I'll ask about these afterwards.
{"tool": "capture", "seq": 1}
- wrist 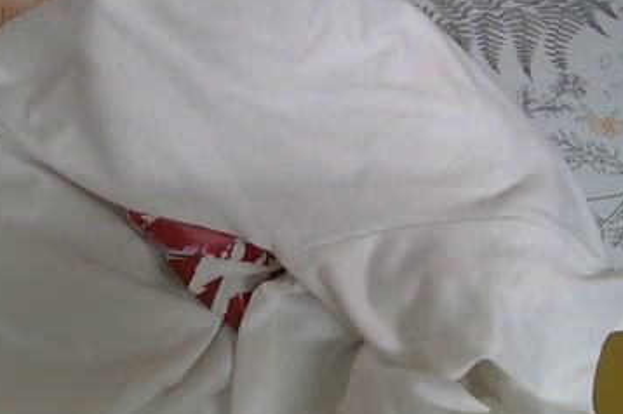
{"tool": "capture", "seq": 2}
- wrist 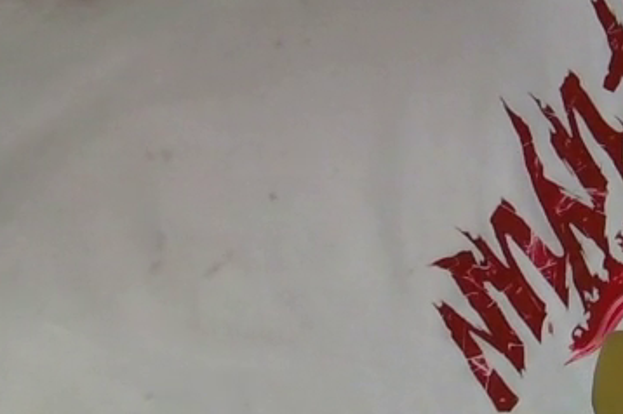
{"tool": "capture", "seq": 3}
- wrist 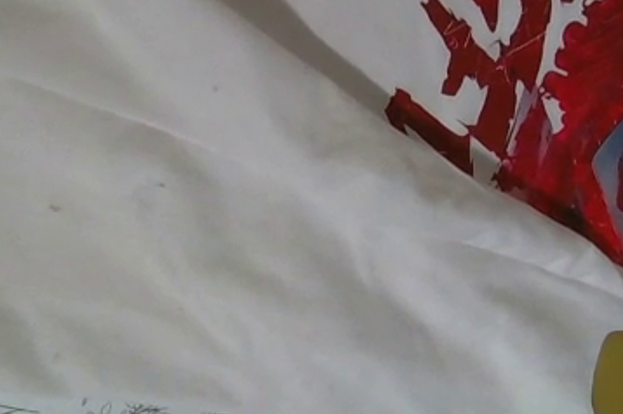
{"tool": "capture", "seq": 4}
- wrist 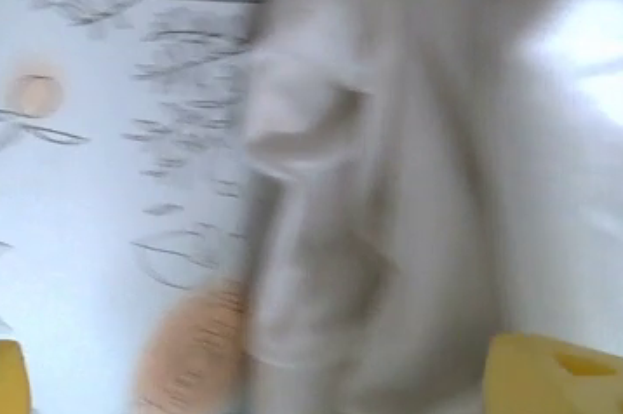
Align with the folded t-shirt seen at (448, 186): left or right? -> right
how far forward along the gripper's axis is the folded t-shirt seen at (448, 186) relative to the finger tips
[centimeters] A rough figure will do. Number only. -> 6
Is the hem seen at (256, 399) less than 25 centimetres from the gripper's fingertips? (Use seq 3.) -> Yes.
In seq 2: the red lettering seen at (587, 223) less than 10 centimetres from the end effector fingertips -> No.
